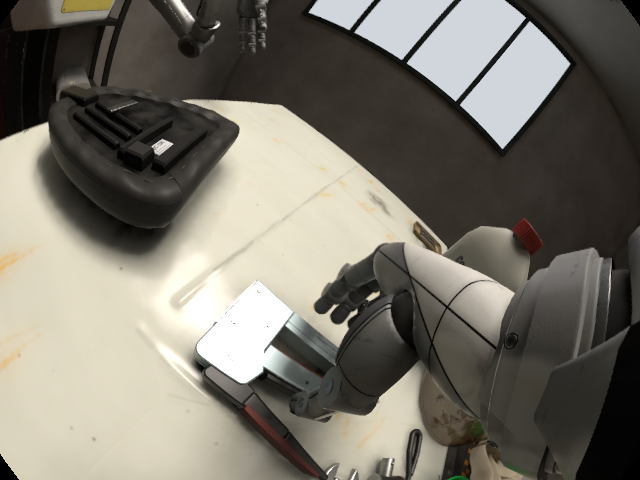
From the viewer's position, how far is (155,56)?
108.3 cm

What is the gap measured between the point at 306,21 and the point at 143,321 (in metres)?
2.39

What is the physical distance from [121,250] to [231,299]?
0.12 metres

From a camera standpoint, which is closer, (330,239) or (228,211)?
(228,211)

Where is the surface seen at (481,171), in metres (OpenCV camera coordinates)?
(1.260, -0.534, 1.451)

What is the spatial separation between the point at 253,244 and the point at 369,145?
1.75m

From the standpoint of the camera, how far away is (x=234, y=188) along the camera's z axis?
306 mm

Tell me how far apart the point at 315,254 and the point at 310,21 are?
2.24m

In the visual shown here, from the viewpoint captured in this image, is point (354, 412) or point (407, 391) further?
point (407, 391)

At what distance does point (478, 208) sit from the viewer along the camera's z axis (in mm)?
1576

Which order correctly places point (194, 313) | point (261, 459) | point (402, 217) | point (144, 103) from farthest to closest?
point (402, 217)
point (144, 103)
point (194, 313)
point (261, 459)

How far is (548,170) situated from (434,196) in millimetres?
1080

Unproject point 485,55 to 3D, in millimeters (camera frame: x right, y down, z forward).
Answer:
(1236, -1378, 1017)

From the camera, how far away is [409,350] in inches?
2.90

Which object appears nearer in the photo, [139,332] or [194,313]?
[139,332]

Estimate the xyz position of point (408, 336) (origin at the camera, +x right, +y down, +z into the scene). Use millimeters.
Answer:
(32, 35, 74)

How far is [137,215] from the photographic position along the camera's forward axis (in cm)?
14.9

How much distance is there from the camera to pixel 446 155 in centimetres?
153.0

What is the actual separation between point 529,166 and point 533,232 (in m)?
1.84

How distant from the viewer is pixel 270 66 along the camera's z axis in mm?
1744

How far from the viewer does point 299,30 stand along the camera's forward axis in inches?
58.34

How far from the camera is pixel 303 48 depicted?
1.56m

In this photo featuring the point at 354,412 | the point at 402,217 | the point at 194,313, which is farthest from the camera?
the point at 402,217
